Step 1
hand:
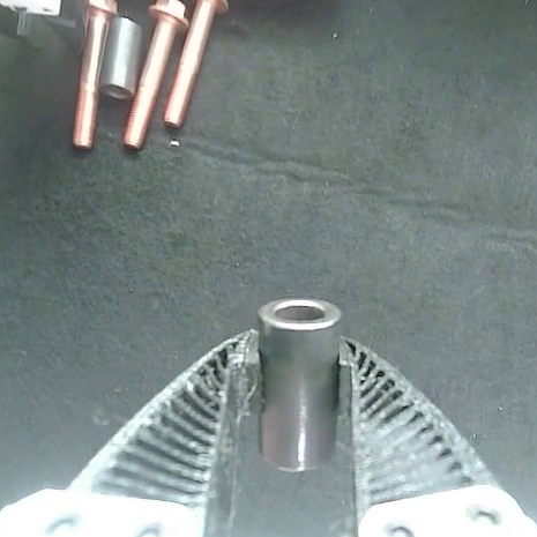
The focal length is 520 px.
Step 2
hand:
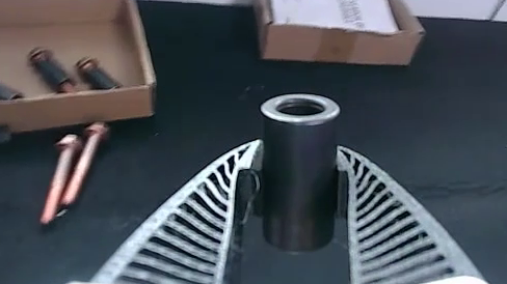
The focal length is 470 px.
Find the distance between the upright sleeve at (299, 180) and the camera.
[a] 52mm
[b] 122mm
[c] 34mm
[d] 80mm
b
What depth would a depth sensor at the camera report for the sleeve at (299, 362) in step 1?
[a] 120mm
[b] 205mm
a
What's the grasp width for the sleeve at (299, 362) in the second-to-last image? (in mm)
18mm
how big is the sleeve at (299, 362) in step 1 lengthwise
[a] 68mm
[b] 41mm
b
